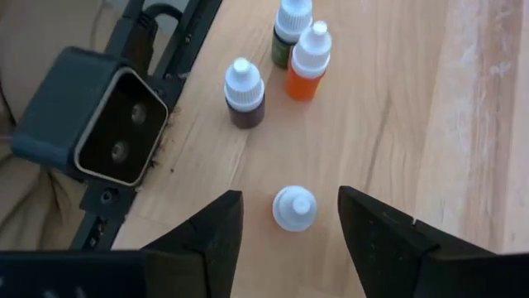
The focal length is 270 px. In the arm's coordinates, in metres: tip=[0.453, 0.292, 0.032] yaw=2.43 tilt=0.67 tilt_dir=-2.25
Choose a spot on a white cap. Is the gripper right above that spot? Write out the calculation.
White cap: pixel (294, 207)
Going straight down, the gripper lands at: (291, 195)
Gap right in the picture: about 0.000 m
Gap up in the picture: about -0.006 m
Picture right, in the arm's axes = (cos(yaw), sin(yaw)) = (cos(2.43), sin(2.43)) = (-0.757, 0.653)
Picture up, in the arm's axes = (-sin(yaw), cos(yaw)) = (-0.653, -0.757)
Move = gap right * picture right + gap up * picture up = 0.000 * (-0.757, 0.653) + (-0.006) * (-0.653, -0.757) = (0.004, 0.005) m
New position = tip + move = (0.453, 0.292) + (0.004, 0.005) = (0.457, 0.297) m
Length of the move = sqrt(0.004^2 + 0.005^2) = 0.006 m
Lined up (within 0.02 m)? 0.006 < 0.02, so yes
